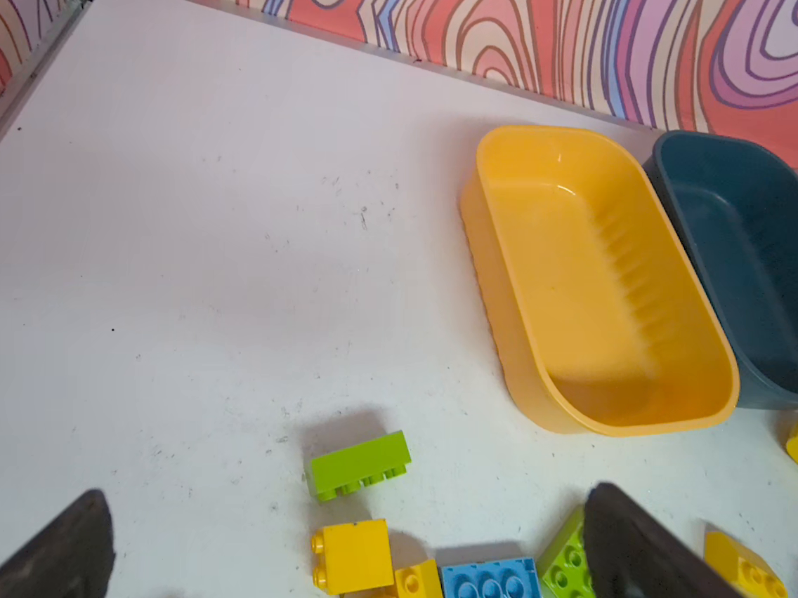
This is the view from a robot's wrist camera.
Query: Which way across the photo must the light blue plastic brick at (494, 593) be dragged so that it reaches the green lego at (371, 461)? Answer right or left.
Result: left
Query: Does the green lego at (371, 461) need to move down or up in the image so that it reaches the light blue plastic brick at (494, 593)?
Result: down
